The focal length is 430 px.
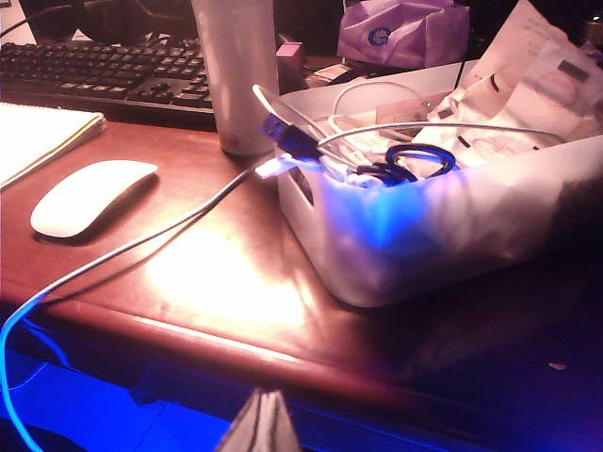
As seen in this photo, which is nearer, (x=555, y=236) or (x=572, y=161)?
(x=572, y=161)

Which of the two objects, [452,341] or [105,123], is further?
[105,123]

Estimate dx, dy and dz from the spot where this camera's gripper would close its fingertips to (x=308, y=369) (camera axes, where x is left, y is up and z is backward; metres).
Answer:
(-0.009, -0.038, -0.133)

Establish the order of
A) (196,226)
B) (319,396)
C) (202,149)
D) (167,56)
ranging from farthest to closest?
1. (167,56)
2. (202,149)
3. (196,226)
4. (319,396)

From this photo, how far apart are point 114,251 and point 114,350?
77mm

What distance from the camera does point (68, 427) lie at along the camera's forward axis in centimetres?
97.7

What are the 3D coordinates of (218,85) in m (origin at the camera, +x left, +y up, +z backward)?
(0.082, 0.127, -0.383)

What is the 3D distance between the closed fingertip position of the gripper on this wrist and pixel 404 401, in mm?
139

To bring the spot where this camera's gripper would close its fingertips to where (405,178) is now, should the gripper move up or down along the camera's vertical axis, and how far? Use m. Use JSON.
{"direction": "up", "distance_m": 0.062}

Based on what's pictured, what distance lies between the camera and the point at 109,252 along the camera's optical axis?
1.007ft

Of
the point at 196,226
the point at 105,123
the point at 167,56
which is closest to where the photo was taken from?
the point at 196,226

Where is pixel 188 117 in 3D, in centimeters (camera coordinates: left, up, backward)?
(13.4, 12.2, -47.6)

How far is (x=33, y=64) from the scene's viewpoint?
0.603 metres

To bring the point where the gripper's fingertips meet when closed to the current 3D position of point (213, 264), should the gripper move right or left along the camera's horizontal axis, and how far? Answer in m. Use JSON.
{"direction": "left", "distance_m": 0.058}

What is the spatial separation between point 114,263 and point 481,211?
0.244 m

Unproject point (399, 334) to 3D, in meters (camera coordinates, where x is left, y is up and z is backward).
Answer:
(-0.051, -0.061, -0.242)

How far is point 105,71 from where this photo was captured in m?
0.562

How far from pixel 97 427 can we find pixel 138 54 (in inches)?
32.69

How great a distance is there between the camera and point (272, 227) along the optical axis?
327 mm

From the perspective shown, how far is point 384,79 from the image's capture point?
33.7cm

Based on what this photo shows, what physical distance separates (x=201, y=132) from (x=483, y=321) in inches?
13.73

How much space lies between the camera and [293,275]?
0.932 ft

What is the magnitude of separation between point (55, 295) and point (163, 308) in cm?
7.5

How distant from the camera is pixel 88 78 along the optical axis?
1.811 ft

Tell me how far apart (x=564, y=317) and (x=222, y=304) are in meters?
0.201

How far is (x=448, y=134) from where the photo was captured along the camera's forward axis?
28.2cm

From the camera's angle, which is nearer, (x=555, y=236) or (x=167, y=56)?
(x=555, y=236)
